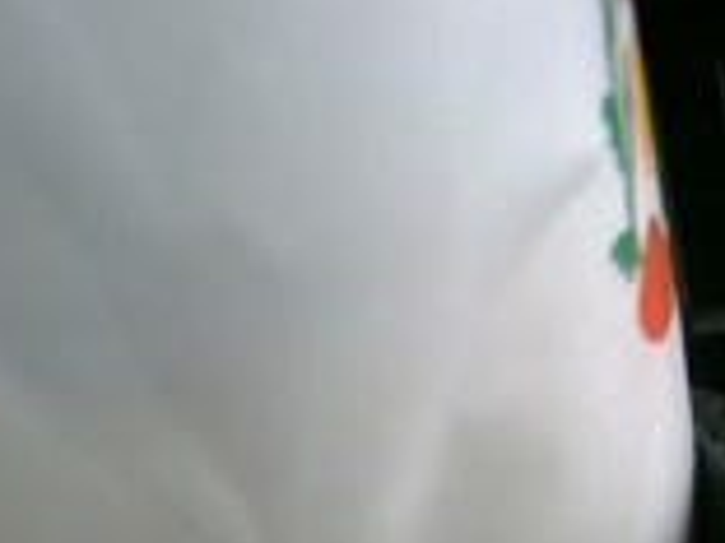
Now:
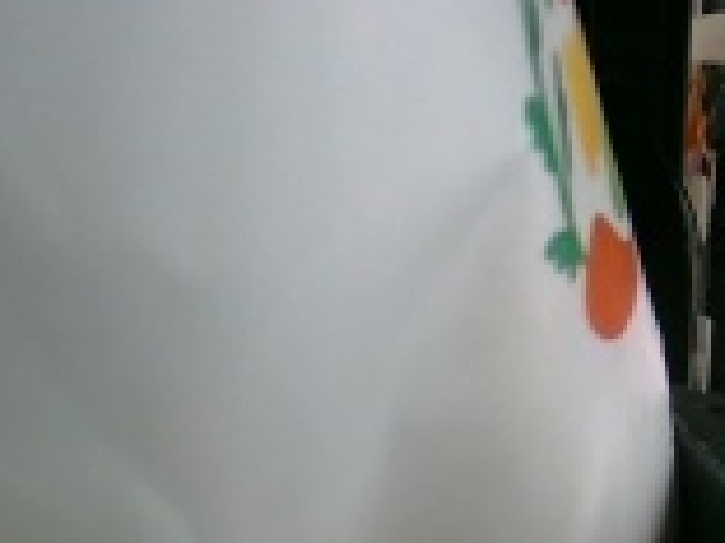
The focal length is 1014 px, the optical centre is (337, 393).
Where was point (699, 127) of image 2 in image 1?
out of view
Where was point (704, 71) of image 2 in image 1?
out of view
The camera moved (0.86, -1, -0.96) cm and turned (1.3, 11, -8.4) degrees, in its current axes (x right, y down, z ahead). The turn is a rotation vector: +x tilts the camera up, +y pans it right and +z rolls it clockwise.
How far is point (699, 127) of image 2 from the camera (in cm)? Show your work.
Same point in image 1: out of view, so can't triangulate
Depth by eye ≈ 219.7 cm
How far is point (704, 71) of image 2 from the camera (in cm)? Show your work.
Same point in image 1: out of view, so can't triangulate
Depth by eye ≈ 214.8 cm
